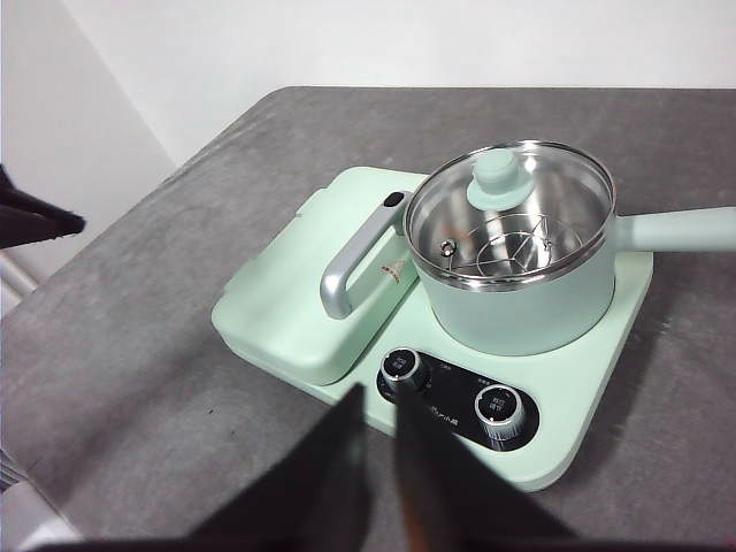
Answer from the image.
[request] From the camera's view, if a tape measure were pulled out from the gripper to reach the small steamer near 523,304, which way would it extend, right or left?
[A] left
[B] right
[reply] [B] right
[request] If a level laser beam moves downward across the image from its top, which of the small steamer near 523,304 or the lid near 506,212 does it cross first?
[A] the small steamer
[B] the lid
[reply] [B] the lid
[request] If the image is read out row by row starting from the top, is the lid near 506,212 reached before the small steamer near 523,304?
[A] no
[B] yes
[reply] [B] yes
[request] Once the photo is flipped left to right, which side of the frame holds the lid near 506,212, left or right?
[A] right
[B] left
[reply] [B] left
